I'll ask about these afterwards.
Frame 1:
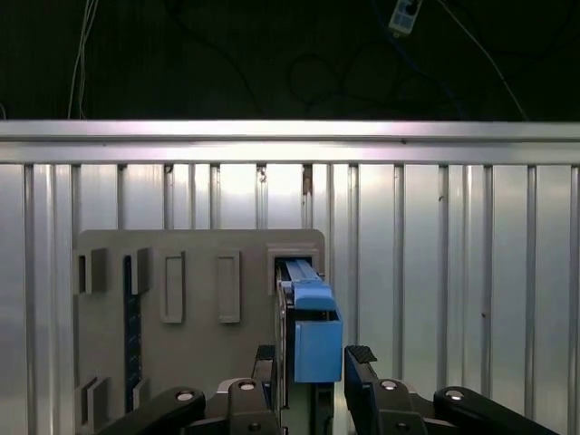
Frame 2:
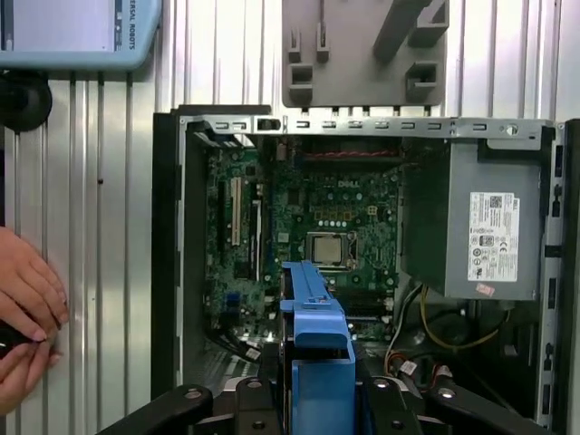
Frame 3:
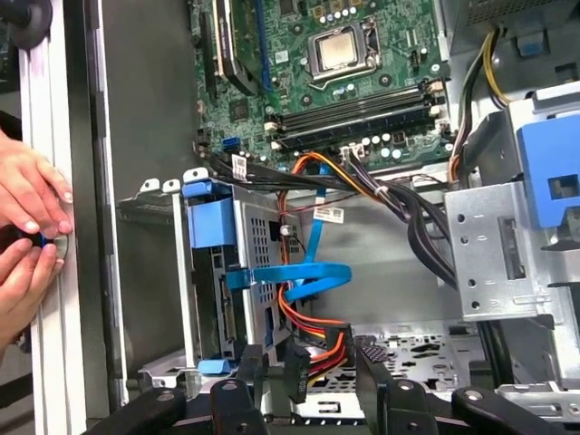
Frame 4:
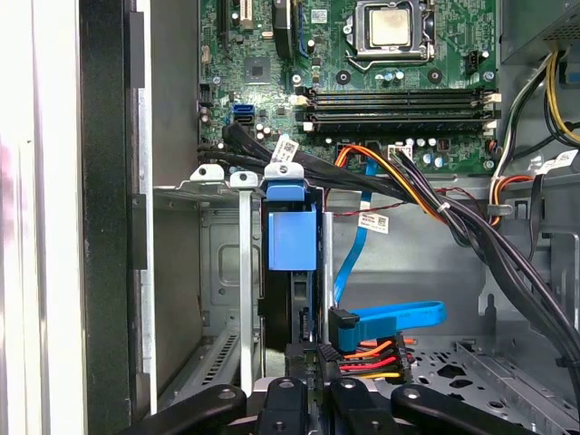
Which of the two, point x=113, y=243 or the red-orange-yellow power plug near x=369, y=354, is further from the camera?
red-orange-yellow power plug near x=369, y=354

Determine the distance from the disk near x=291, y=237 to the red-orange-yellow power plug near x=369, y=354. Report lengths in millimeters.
68

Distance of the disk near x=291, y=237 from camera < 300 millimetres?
Yes

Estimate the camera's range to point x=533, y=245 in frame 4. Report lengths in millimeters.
225

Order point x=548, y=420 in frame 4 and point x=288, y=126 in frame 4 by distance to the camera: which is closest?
point x=548, y=420 in frame 4

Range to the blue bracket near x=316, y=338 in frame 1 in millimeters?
153

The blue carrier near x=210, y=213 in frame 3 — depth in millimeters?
217

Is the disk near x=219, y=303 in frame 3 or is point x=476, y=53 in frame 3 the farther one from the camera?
point x=476, y=53 in frame 3

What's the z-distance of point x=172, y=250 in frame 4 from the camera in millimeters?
238

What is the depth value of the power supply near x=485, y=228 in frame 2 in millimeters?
314

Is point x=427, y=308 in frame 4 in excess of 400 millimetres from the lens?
No

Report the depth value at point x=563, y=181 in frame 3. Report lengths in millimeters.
151

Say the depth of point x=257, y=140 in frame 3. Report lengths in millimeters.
364

